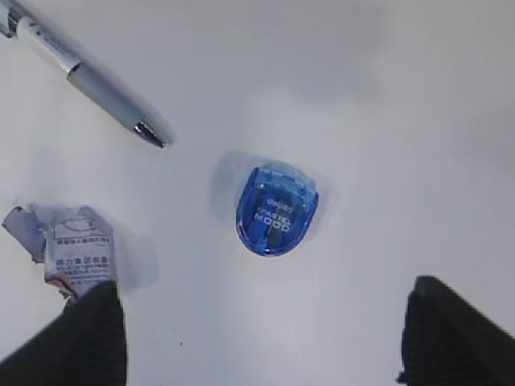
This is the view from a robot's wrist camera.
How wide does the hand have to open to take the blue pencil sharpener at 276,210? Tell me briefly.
Maybe 3.7 cm.
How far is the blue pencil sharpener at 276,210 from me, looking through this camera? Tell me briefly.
Around 26.7 cm.
